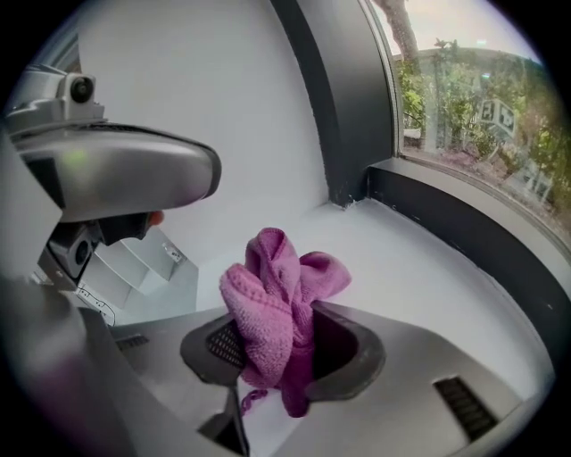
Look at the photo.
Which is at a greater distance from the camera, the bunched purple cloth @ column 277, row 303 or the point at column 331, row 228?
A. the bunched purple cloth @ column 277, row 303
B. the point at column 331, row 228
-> B
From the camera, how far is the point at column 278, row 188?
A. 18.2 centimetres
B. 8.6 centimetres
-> A
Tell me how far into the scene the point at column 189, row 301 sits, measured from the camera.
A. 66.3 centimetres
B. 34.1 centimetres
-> A
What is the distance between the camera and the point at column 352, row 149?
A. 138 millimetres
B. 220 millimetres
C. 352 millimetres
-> A
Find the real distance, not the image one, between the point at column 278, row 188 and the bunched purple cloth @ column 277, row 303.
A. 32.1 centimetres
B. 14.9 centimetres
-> B
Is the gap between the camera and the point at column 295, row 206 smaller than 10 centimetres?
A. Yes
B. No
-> B
